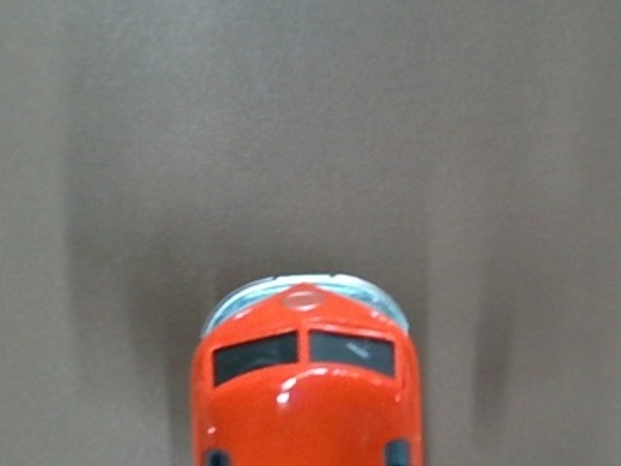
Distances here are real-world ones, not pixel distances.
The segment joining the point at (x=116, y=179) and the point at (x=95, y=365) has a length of 5 centimetres.
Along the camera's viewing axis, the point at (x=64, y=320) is 16 centimetres out.
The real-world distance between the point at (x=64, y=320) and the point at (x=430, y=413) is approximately 9 centimetres.
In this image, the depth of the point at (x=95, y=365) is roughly 16 centimetres.
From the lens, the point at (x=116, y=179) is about 16 centimetres away.
